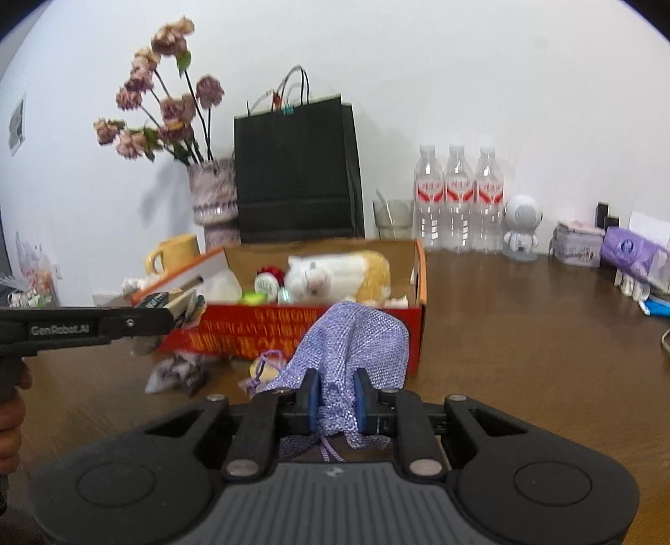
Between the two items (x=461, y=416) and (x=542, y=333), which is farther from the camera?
(x=542, y=333)

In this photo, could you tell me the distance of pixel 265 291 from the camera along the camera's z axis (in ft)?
1.448

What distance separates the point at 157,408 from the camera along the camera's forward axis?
247 millimetres

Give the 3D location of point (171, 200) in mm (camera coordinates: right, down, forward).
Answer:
(-499, -305, 811)

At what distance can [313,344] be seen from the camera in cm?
15.8

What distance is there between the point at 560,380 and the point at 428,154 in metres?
0.499

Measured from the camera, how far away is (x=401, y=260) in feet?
1.499

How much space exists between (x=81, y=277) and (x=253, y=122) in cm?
121.3

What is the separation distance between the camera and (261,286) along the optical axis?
0.443 m

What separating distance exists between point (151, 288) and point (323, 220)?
0.354 m

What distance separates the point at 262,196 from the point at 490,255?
0.492 metres

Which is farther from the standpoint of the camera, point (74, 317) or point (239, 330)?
point (239, 330)

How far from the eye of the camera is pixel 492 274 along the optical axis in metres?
0.493

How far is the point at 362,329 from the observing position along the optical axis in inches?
6.66

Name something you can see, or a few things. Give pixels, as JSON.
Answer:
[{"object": "purple mesh pouch", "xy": [356, 340]}]

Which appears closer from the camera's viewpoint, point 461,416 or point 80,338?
point 461,416

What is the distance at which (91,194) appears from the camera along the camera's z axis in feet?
2.953

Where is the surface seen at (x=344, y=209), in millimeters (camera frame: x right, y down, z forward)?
(15, -174, 574)
